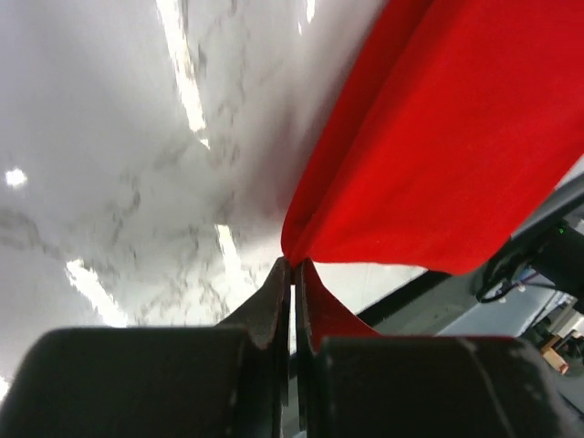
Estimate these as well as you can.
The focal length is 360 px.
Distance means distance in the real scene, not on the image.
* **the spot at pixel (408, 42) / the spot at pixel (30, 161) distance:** 13 cm
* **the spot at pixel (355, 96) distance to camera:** 13 cm
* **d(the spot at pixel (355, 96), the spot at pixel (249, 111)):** 4 cm
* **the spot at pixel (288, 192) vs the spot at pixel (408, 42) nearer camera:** the spot at pixel (408, 42)
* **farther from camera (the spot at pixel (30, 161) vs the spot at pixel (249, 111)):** the spot at pixel (249, 111)
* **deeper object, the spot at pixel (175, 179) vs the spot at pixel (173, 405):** the spot at pixel (175, 179)
